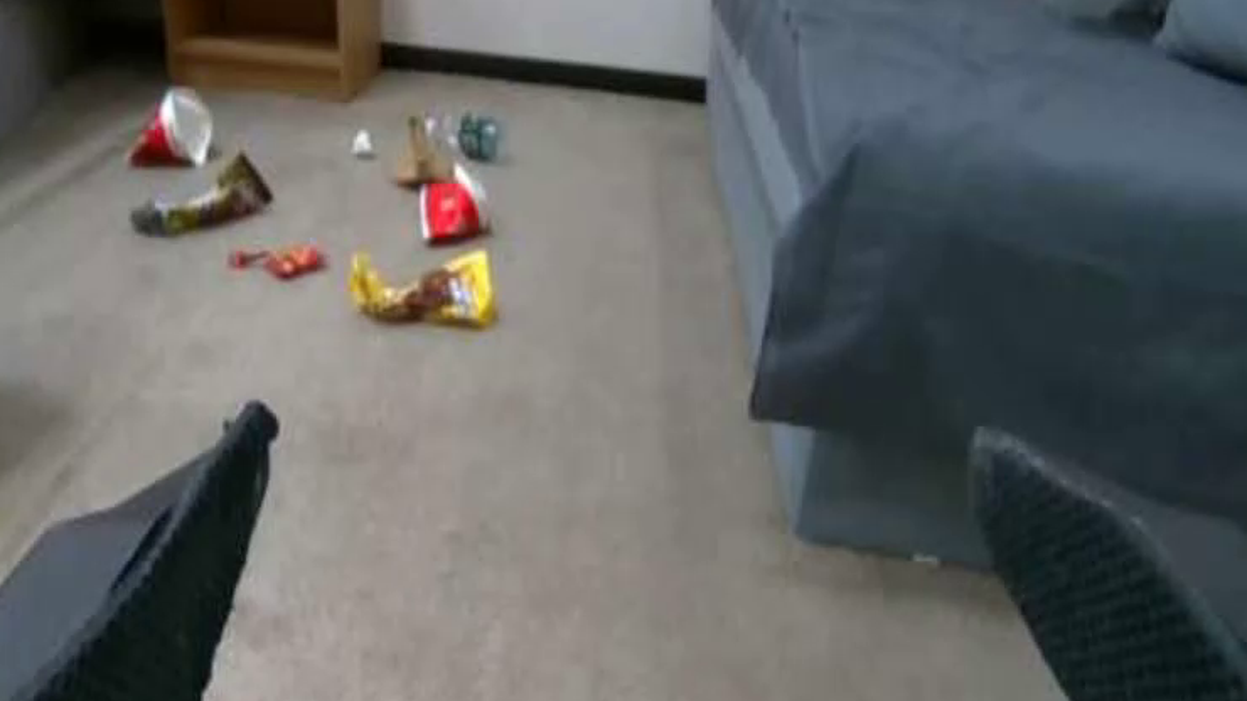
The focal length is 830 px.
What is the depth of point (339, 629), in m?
0.629
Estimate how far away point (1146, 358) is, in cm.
60.8
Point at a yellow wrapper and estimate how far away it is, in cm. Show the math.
Pixel: (455, 295)
Edge pixels: (349, 291), (492, 289)
Size in the image = √((492 − 349)² + (291 − 289)²) = 143 px
True size ≈ 17.8 cm
Depth = focal length × true size ÷ size in the image = 830 × 17.8 ÷ 143 = 103.3 cm
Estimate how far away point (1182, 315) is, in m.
0.595
